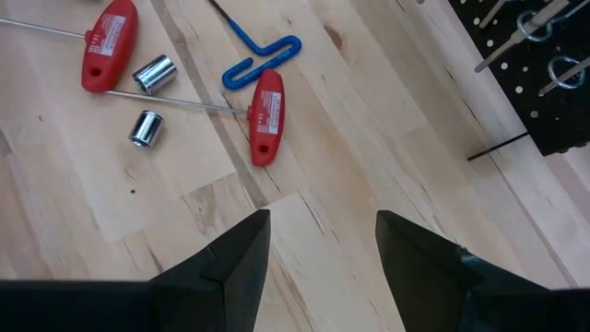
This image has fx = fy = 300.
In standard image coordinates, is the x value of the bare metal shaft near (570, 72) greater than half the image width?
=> yes
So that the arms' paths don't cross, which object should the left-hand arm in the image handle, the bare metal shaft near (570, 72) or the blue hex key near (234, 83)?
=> the blue hex key
